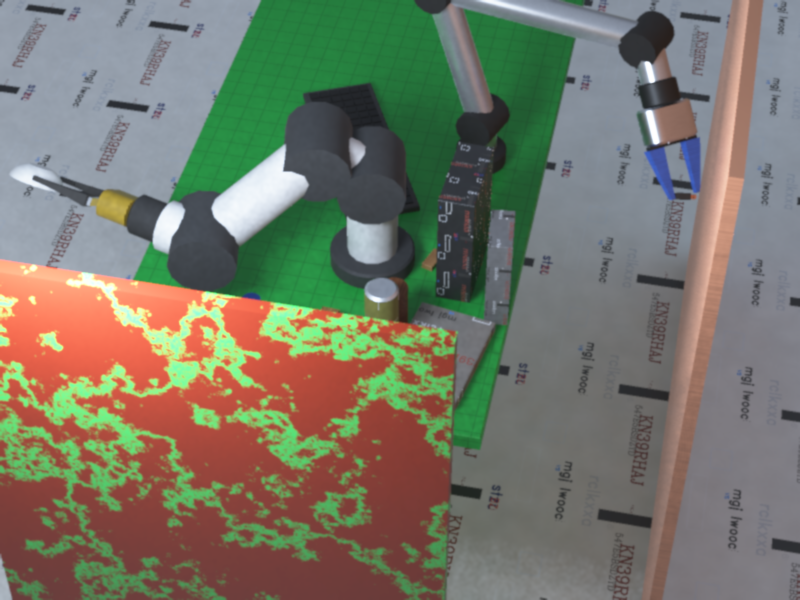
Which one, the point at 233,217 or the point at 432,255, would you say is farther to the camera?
the point at 432,255

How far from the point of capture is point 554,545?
3.56 m

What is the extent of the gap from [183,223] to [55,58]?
215.6 cm

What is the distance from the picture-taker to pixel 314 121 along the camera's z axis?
8.972 feet

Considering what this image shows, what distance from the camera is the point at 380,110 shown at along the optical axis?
320.1 centimetres

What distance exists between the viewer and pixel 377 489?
7.271 ft

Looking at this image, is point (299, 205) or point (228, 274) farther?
point (299, 205)

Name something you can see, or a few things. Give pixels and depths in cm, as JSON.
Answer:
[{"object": "bowl", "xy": [36, 170], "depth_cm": 278.1}]

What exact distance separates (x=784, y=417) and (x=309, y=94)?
1335mm

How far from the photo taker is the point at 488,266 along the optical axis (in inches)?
108.00

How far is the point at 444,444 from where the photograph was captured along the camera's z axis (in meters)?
2.13

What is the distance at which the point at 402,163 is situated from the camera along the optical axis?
9.137 ft

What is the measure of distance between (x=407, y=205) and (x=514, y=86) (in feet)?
1.33

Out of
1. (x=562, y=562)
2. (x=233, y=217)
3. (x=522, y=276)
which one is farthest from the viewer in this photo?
(x=522, y=276)

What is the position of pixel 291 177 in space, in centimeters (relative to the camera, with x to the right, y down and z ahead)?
(-17.0, -19.2, 272.0)

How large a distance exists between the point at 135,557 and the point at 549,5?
113.9 centimetres

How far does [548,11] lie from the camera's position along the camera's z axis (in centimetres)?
287.4

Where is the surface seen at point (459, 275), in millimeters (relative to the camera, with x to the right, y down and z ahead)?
(97, -40, 2830)
